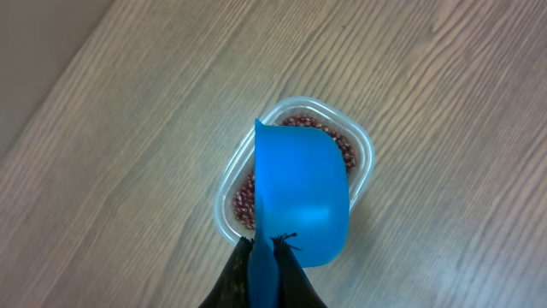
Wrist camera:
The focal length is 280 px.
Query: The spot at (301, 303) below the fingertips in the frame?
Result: yes
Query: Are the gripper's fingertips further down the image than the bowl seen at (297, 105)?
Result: yes
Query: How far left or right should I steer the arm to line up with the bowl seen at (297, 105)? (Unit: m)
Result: 0.024m right
